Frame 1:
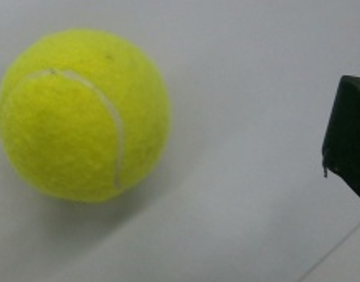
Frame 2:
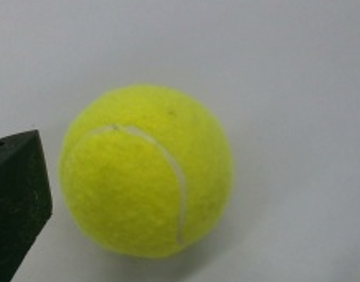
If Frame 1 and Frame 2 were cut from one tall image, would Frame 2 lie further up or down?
Up.
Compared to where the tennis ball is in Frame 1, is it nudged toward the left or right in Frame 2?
Right.
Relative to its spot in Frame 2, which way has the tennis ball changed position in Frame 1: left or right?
Left.
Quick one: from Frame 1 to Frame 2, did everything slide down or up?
Down.
